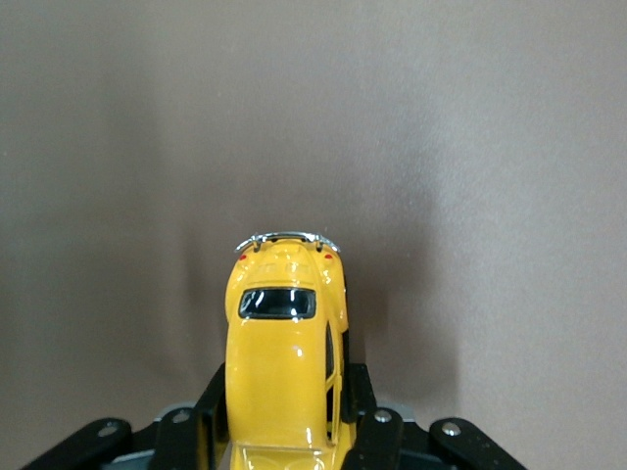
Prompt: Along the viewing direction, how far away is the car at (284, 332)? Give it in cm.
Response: 11.6 centimetres

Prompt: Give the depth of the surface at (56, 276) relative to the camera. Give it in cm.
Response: 17.3 centimetres

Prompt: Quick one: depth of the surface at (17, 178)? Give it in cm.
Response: 17.0 centimetres

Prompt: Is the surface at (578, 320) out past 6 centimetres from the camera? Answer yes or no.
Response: yes

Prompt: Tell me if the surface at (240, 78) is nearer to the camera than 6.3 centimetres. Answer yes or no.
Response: no

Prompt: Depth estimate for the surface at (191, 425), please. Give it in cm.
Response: 11.1 centimetres

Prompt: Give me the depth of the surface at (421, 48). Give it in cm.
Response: 14.6 centimetres

